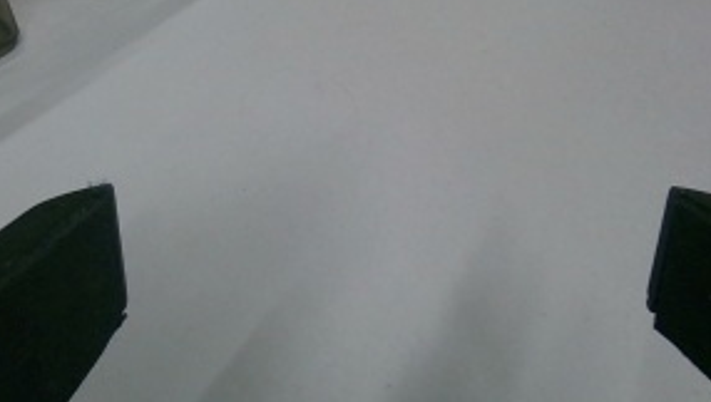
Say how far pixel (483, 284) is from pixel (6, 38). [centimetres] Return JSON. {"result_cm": 17.2}
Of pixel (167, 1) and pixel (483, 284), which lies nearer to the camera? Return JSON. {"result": "pixel (483, 284)"}
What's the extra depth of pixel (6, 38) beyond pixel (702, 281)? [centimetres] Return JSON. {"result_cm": 9.3}
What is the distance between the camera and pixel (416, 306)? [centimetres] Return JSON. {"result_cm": 15.0}
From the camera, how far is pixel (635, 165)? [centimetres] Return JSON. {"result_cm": 19.5}
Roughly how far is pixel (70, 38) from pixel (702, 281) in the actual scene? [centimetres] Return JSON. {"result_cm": 20.0}
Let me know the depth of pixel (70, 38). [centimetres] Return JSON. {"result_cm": 18.8}
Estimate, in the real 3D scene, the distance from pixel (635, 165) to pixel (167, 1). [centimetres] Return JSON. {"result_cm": 18.8}
